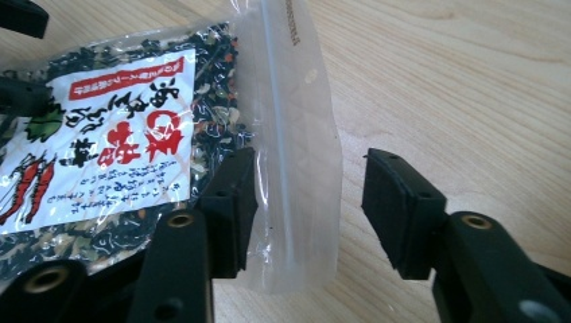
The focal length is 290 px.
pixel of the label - [115, 141]
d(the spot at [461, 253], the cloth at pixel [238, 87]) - No cloth in this image
